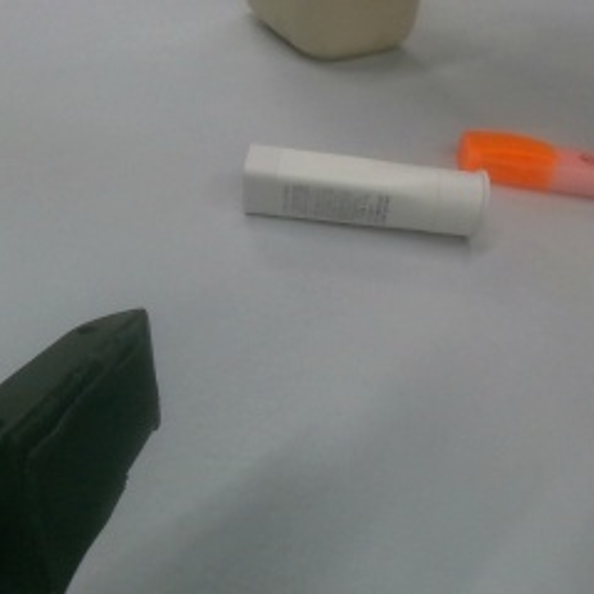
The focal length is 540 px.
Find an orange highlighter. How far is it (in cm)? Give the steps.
Pixel: (523, 164)
Edge pixels: (580, 194), (588, 152)
Span in pixels = √((588 − 580)² + (194 − 152)²) = 43 px
Real span ≈ 1.9 cm
Distance from the camera = focal length × real span / span in pixels = 540 × 1.9 / 43 = 23.9 cm
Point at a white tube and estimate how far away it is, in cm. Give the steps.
Pixel: (315, 186)
Edge pixels: (246, 178), (482, 203)
Span in pixels = √((482 − 246)² + (203 − 178)²) = 237 px
Real span ≈ 8.6 cm
Distance from the camera = focal length × real span / span in pixels = 540 × 8.6 / 237 = 19.6 cm
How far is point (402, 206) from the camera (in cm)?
19.6
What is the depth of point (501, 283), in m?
0.200
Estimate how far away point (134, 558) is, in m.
0.120
